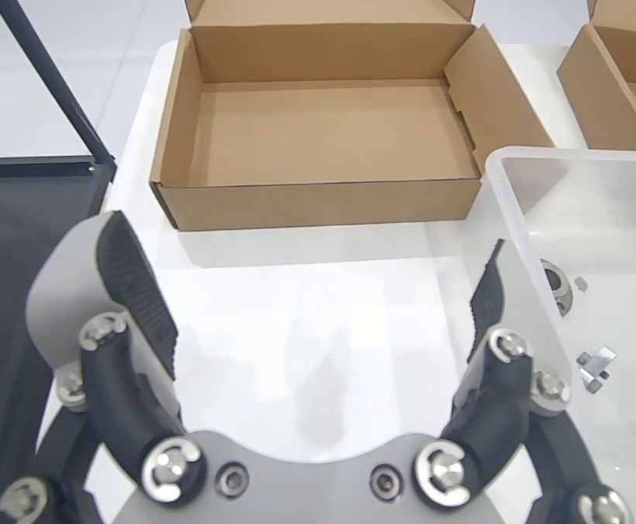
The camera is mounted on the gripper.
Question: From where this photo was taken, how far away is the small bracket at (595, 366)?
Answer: Depth: 27.7 cm.

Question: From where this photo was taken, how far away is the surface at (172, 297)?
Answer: Depth: 29.1 cm.

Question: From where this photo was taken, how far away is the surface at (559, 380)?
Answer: Depth: 8.6 cm.

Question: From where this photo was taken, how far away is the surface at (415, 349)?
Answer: Depth: 28.9 cm.

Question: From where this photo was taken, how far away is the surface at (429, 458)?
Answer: Depth: 6.7 cm.

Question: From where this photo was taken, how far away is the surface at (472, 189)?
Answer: Depth: 29.8 cm.

